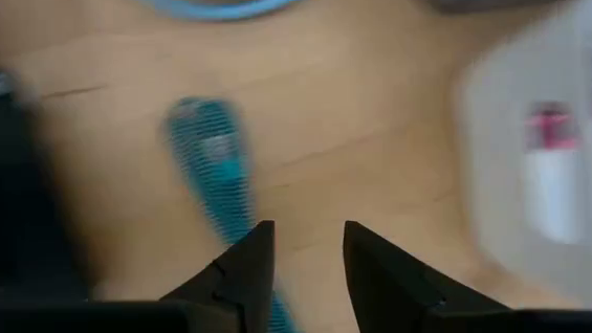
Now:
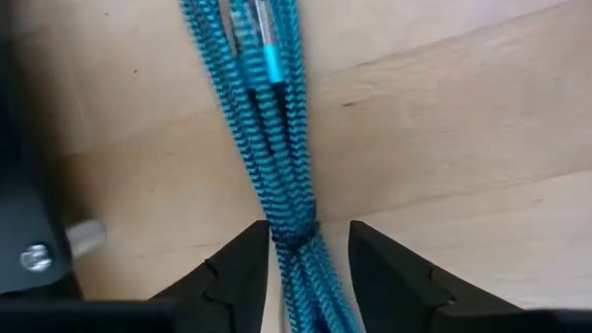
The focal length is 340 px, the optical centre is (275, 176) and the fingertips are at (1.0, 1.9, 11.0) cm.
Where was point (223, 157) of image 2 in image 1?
[193, 231]
